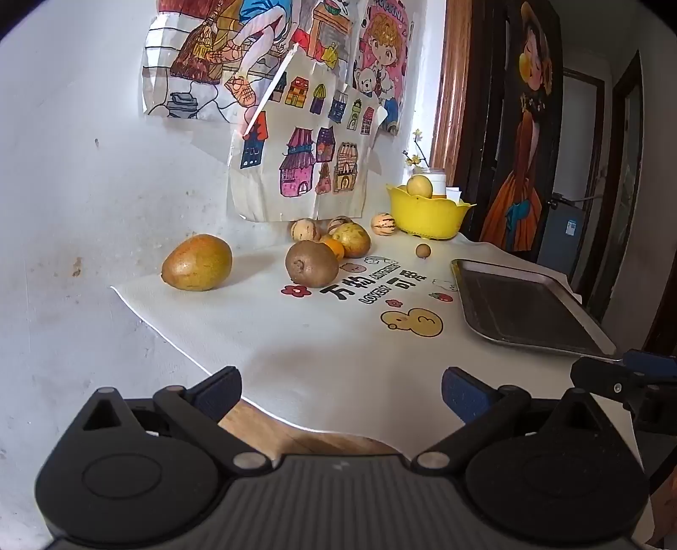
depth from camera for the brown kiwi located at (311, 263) 31.3 centimetres
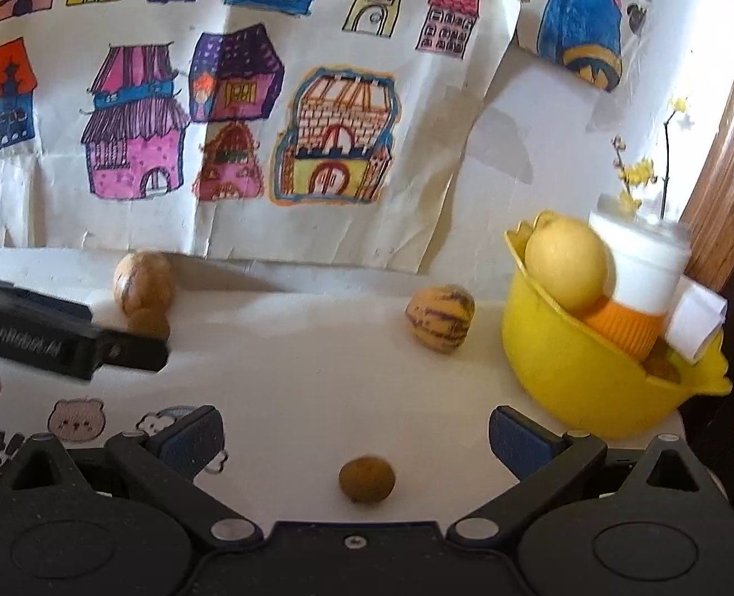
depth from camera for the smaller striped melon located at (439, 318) 29.8 centimetres
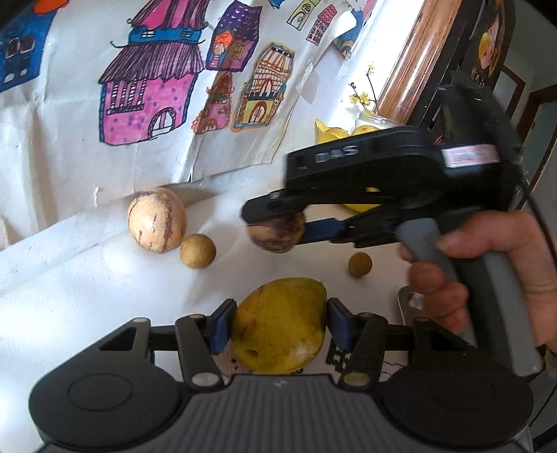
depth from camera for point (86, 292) 12.6 centimetres
